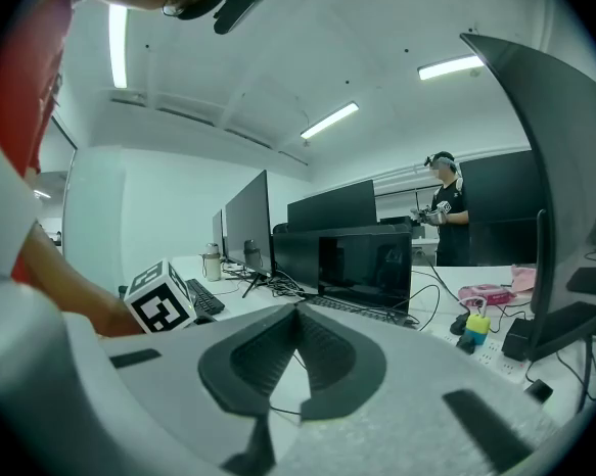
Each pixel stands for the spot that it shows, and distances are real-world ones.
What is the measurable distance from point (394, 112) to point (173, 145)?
14.689ft

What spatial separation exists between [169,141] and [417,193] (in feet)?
17.06

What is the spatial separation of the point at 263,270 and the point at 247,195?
12.54 inches

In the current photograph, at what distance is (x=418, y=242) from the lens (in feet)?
8.09

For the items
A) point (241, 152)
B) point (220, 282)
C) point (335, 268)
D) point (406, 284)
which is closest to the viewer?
point (406, 284)

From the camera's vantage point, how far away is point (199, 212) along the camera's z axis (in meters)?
2.62

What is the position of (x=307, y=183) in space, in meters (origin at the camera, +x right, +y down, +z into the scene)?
(0.292, -1.713, 4.640)

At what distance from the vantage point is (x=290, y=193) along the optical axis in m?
4.16

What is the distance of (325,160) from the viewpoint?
4.07 meters

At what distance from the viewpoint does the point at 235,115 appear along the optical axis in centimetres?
266.3

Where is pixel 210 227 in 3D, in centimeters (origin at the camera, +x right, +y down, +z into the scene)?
(-170.9, -19.6, 274.9)

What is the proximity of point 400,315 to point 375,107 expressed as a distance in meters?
3.55

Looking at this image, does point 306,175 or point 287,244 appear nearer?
point 287,244

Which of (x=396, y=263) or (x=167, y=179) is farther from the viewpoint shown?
(x=167, y=179)

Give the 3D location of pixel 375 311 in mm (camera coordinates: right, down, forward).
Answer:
(218, 208, 389)

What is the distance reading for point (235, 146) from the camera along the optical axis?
3151 millimetres

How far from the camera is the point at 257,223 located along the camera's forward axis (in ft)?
1.83

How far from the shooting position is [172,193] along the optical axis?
2.28m

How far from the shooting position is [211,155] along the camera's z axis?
109.23 inches

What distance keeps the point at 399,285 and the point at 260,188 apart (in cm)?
52.5

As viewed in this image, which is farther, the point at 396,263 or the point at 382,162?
the point at 382,162

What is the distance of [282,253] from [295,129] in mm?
3555

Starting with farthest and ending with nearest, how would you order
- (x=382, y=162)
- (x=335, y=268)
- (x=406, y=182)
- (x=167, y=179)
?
(x=382, y=162)
(x=406, y=182)
(x=167, y=179)
(x=335, y=268)
